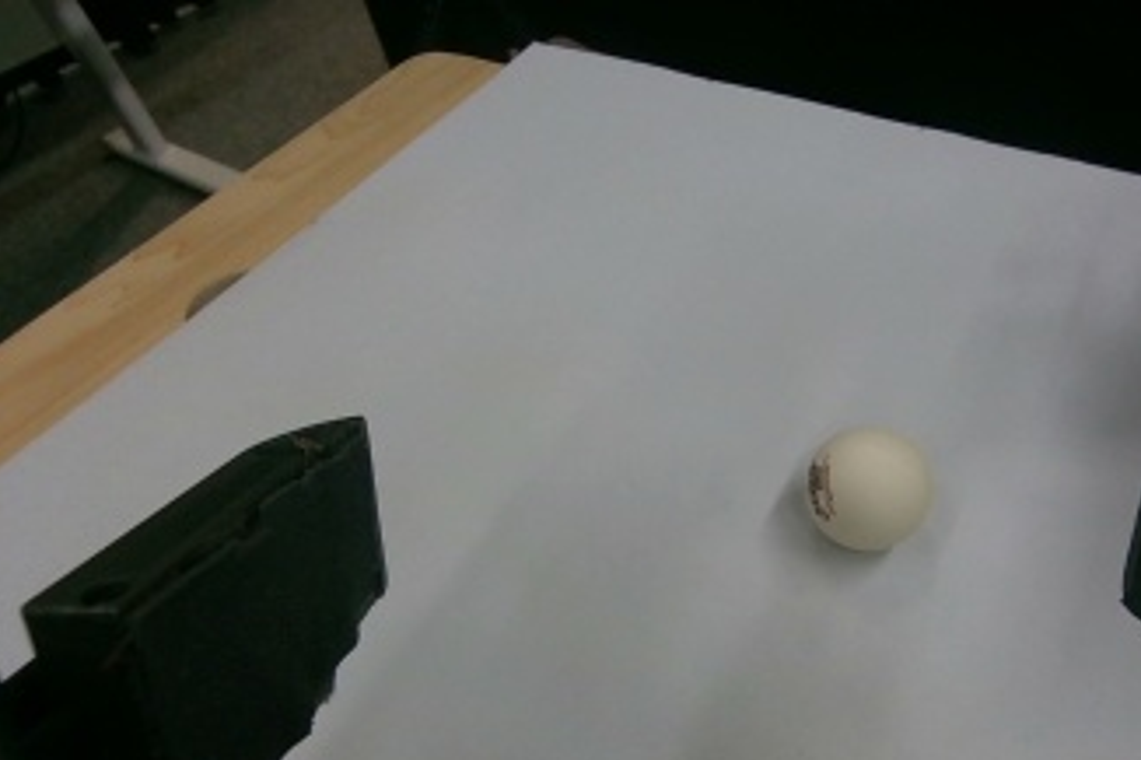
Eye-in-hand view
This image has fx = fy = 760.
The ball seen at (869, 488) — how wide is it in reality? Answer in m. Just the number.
0.039
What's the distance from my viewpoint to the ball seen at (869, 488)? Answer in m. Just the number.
0.230
